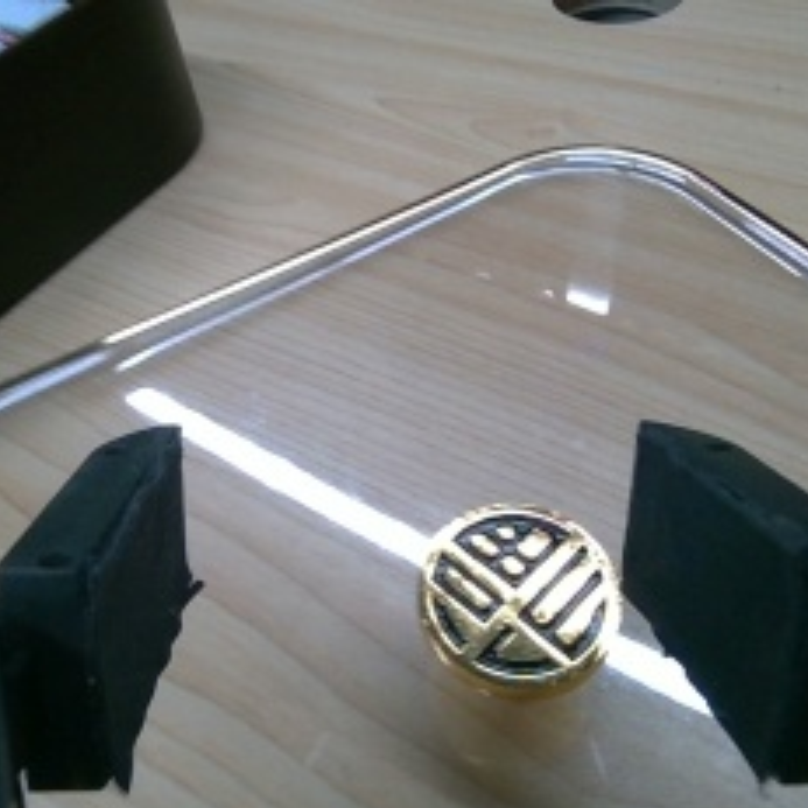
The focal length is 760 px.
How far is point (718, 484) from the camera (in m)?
0.081
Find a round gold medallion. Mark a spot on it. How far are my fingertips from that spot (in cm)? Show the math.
Where the fingertips would meet: at (401, 478), depth ≈ 11.2 cm
Round gold medallion: at (519, 592), depth ≈ 12.7 cm
Forward = object depth - fingertip depth = 12.7 - 11.2 = 1.5 cm
Right of the fingertips ≈ 2.1 cm
Down from the fingertips ≈ 2.0 cm
Straight-line distance = √(forward² + right² + down²) = √(1.5² + 2.1² + 2.0²) = 3.3 cm
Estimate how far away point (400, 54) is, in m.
0.293
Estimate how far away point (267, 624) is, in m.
0.160
